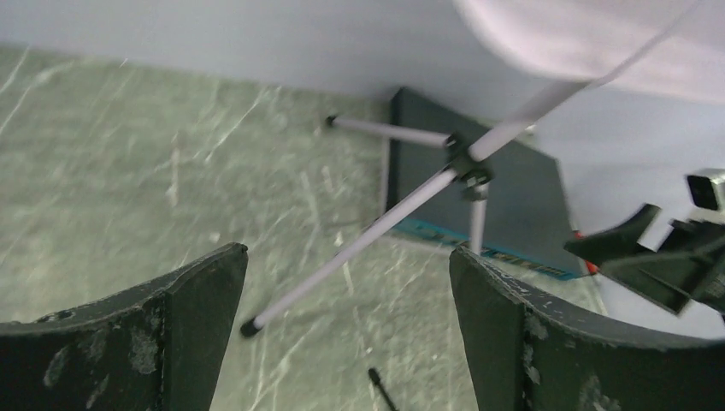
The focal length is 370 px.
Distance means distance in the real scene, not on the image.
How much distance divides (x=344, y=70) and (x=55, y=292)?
515 millimetres

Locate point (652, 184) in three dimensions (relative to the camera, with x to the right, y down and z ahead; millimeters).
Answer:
(613, -49, 768)

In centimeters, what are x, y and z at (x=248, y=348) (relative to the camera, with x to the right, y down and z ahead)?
(-13.7, 17.1, 44.6)

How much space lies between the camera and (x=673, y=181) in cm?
73.7

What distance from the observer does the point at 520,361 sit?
0.274ft

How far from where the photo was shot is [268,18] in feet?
1.727

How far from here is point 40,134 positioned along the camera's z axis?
436mm

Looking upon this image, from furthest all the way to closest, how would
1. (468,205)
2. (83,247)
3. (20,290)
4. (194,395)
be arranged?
(468,205) → (83,247) → (20,290) → (194,395)

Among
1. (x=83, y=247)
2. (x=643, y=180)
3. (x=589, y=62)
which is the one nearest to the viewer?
(x=589, y=62)

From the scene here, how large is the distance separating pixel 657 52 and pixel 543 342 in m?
0.187

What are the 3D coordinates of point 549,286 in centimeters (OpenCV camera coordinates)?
(38.3, 16.0, 74.8)

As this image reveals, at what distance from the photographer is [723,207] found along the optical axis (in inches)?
15.41

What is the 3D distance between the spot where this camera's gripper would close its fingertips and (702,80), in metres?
0.216

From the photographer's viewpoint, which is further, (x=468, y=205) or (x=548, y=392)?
(x=468, y=205)

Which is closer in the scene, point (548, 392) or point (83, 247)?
point (548, 392)

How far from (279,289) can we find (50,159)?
1.026 ft

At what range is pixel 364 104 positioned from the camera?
0.716 meters

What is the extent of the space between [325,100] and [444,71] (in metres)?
0.240

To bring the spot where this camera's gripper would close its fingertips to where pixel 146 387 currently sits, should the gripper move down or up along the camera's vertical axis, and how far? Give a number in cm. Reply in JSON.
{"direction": "down", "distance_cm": 2.2}

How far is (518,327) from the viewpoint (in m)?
0.084

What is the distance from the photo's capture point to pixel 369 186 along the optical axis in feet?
2.092

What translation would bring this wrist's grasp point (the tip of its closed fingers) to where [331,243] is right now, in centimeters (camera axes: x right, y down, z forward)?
(-3.9, 3.6, 40.7)

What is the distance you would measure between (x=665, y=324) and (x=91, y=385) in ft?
3.231

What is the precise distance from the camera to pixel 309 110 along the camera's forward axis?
0.644m

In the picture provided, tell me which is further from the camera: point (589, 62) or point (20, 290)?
point (20, 290)

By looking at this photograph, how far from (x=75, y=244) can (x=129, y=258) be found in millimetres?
55

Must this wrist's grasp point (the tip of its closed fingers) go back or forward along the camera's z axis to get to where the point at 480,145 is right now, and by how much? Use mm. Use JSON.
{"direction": "forward", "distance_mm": 211}
